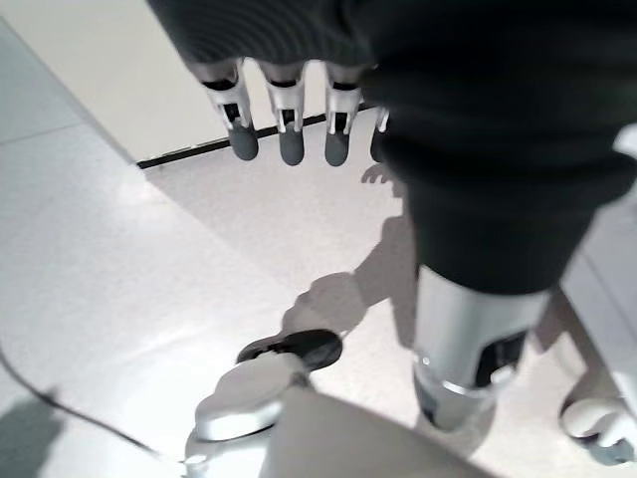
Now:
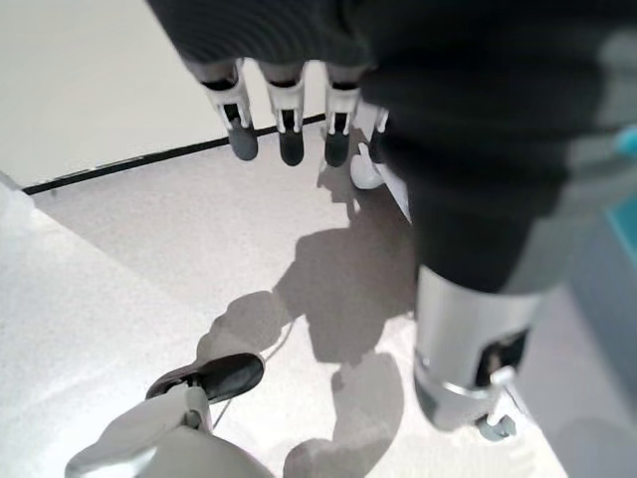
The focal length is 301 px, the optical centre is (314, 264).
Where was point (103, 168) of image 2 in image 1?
[202, 146]
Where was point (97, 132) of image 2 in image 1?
[203, 109]
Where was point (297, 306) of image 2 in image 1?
[377, 290]
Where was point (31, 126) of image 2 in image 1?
[151, 102]
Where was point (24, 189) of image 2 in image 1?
[138, 163]
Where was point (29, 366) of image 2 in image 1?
[140, 320]
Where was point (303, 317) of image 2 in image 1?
[383, 302]
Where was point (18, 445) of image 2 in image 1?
[128, 387]
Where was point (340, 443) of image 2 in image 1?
[418, 435]
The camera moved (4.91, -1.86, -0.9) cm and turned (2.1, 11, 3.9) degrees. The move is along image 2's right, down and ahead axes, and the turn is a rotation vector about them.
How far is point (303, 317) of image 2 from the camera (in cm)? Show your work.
Same point in image 1: (383, 302)
Lens distortion: small
With the camera's turn undone = (383, 302) rotated by (-2.1, -11, -3.9) degrees = (327, 309)
Parallax in x = 327 - 303 = 24 px
Pixels from centre = 327 - 314 = 13 px
Depth = (focal length · move right - pixels from centre · move ahead) / parallax = (301 · 4.91 - 13 · (-0.9)) / 24 = (1477.91 - (-11.7)) / 24 = 1489.61 / 24 = 62.1 cm
